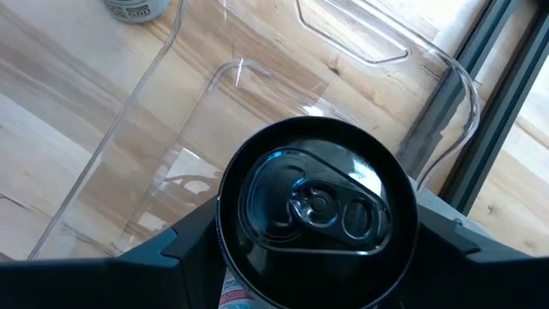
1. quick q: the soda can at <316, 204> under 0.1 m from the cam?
yes
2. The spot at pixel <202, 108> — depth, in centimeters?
It's about 22.9 cm away.
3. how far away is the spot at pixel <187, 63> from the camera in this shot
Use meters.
0.230 m, roughly.
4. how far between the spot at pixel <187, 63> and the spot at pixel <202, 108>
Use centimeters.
Somewhere around 4.1 cm.
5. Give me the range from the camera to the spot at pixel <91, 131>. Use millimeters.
I'd say 211 mm.
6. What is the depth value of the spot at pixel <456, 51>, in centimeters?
About 28.2 cm from the camera.
